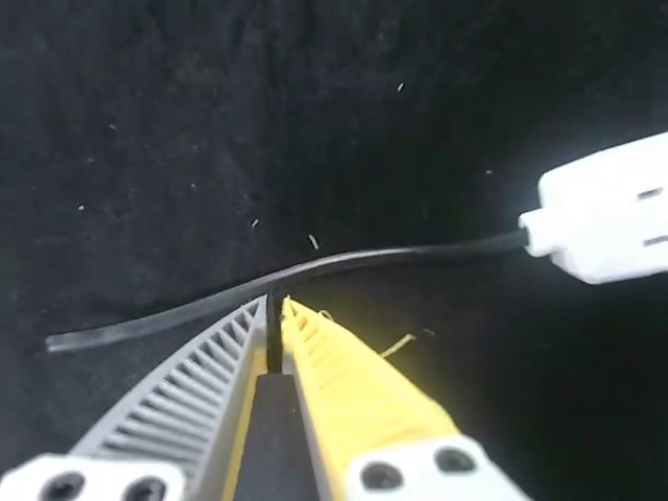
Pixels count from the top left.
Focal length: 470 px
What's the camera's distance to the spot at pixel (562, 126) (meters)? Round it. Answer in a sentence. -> The distance from the camera to the spot at pixel (562, 126) is 0.12 m.
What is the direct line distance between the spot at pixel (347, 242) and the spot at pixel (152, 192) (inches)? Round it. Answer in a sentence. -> The spot at pixel (347, 242) and the spot at pixel (152, 192) are 2 in apart.
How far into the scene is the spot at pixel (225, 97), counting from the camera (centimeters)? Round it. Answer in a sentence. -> The spot at pixel (225, 97) is at a depth of 12 cm.
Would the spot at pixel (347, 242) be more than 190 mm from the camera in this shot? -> nope
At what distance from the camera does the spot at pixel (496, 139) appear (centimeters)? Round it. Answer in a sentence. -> The camera is separated from the spot at pixel (496, 139) by 12 cm.
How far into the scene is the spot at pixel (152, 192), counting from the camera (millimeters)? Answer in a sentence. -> Seen from the camera, the spot at pixel (152, 192) lies at a depth of 127 mm.
